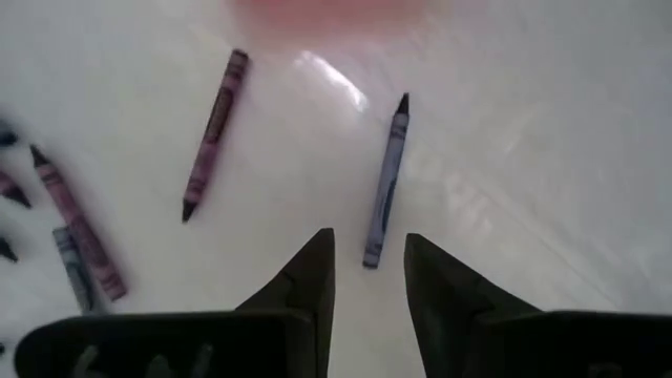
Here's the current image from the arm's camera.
**Test item: indicate whether the bluish crayon at <385, 180> is located left or right of the gripper.
A: right
B: left**
A

**You're looking through the wrist camera. How would you move to aim straight at the purple crayon at <214, 131>?
A: left 7.3cm, then down 2.3cm
B: right 7.3cm, then down 2.3cm
C: left 7.3cm, then up 2.3cm
D: right 7.3cm, then up 2.3cm**
C

**How far in front of the tool tip does the bluish crayon at <385, 180> sit along the tool axis, ignoring sideways offset?
A: 3.1cm
B: 9.5cm
C: 6.5cm
D: 4.5cm**
C

**Distance from the jaw tips to the purple crayon at <214, 131> along the approach axis?
A: 3.4cm
B: 36.2cm
C: 16.5cm
D: 7.5cm**
D

